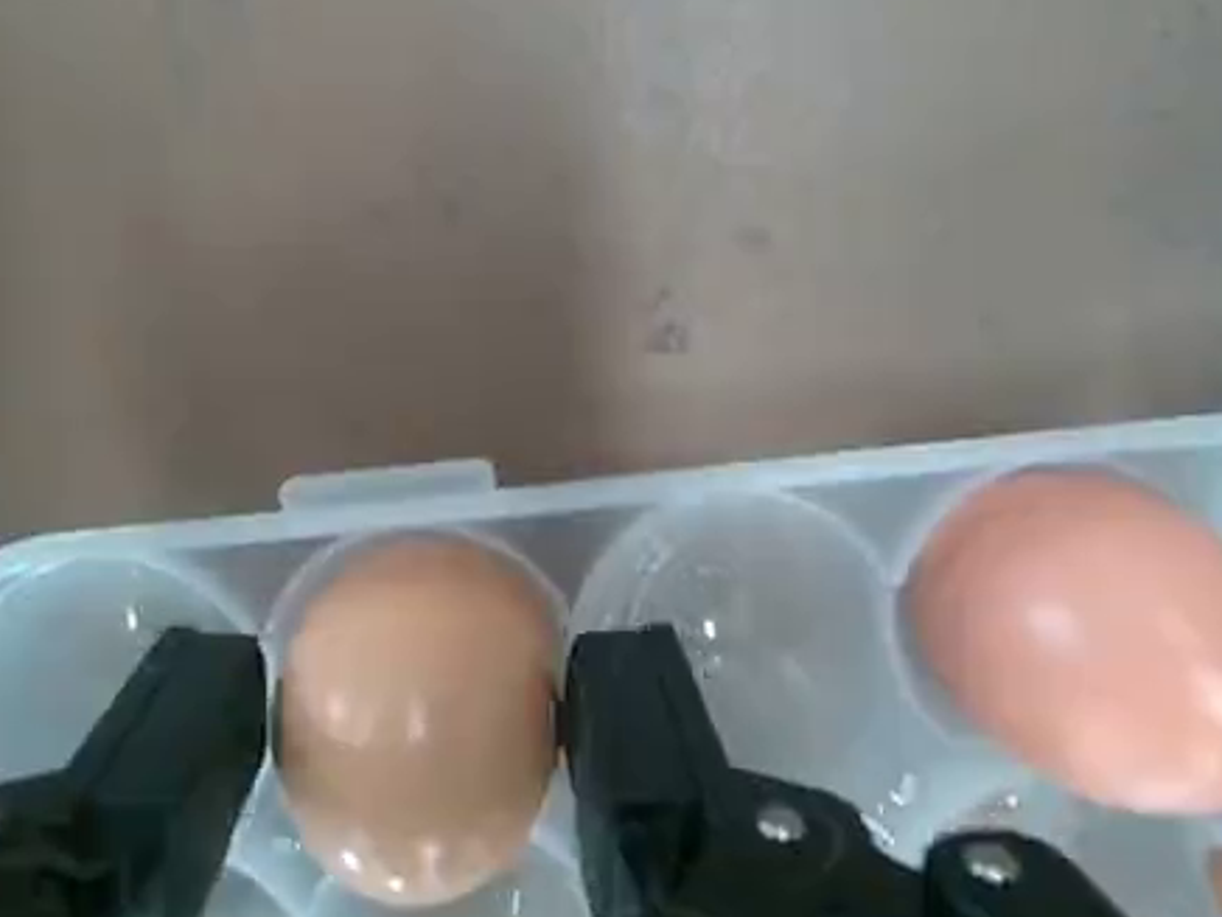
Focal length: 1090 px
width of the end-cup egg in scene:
1.4 in.
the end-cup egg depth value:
5.0 in.
